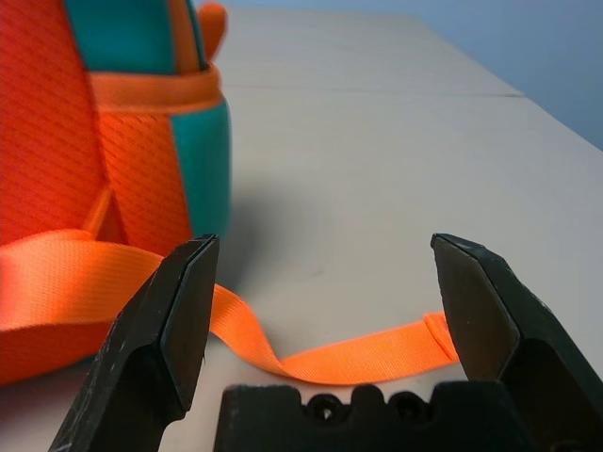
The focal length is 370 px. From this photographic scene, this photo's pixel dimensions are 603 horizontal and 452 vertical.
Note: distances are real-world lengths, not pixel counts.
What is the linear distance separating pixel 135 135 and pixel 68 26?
37mm

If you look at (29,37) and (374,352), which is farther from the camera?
(374,352)

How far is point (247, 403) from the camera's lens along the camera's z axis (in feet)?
0.207

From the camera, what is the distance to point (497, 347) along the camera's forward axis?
0.273 ft

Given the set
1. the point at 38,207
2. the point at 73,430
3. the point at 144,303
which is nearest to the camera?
the point at 73,430

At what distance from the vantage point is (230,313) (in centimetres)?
16.9

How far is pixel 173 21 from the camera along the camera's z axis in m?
0.127

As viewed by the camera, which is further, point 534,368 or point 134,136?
point 134,136

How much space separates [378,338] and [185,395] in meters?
0.116

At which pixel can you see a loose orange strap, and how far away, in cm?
(366, 353), 17.6 cm

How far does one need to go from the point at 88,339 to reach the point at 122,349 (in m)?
0.097

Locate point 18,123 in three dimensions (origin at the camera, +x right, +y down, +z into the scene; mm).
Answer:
(-89, -33, 118)

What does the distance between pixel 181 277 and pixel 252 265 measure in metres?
0.127

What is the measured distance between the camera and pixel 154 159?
0.453 feet

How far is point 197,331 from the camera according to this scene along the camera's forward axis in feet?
0.325

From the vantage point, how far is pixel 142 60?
127 millimetres

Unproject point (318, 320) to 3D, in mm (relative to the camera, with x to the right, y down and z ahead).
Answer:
(12, 48, 188)

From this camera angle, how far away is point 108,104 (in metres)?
0.127
